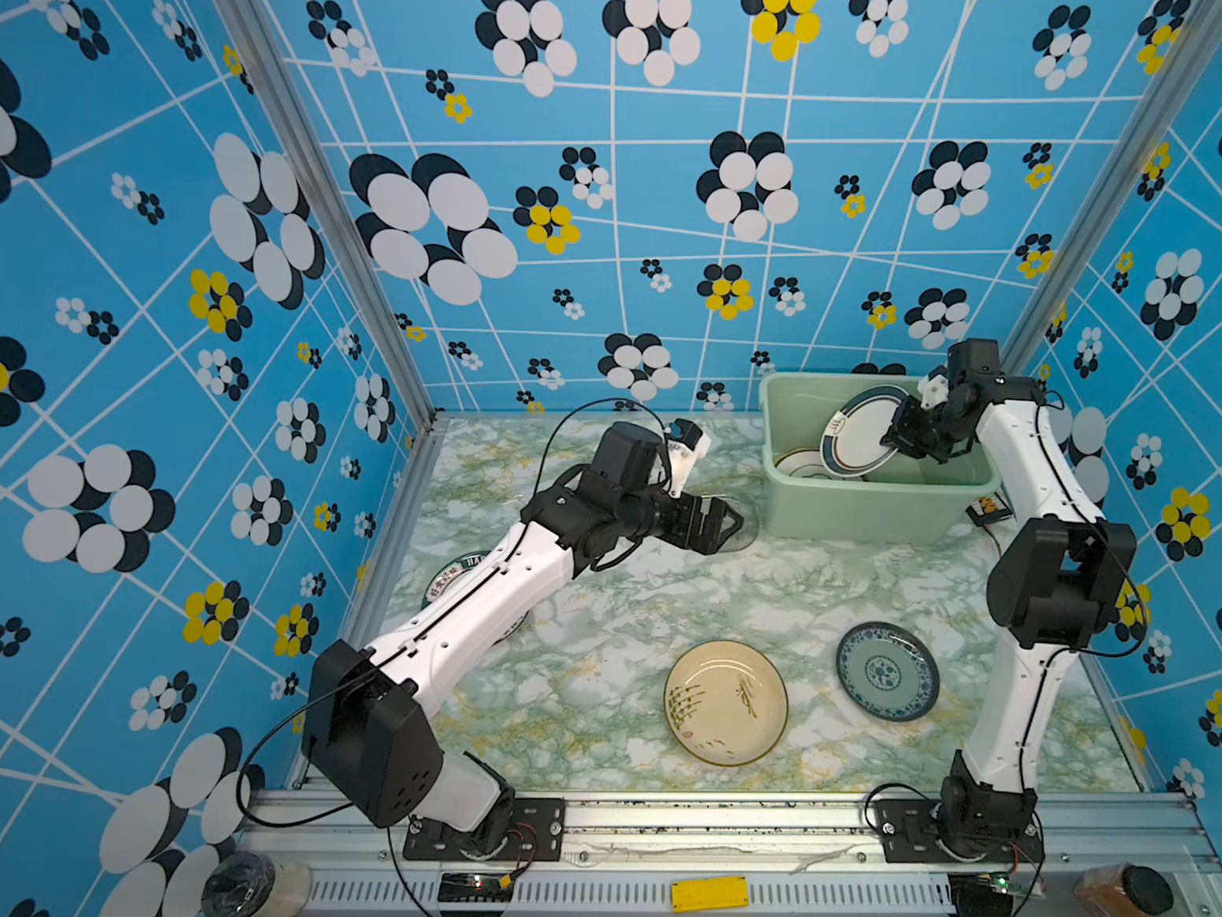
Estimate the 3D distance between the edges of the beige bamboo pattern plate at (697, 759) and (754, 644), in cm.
17.8
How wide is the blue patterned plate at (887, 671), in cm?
15.2
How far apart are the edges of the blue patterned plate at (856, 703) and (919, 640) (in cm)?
14.5
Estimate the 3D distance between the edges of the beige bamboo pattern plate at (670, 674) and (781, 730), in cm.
17.6
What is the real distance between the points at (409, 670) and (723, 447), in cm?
83.2
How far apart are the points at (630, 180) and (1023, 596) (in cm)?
77.7
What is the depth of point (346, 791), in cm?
44.0
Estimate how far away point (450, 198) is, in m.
0.913
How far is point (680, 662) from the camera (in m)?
0.871
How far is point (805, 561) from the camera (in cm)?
101.5
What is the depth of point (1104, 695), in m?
0.906
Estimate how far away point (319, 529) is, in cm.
91.6
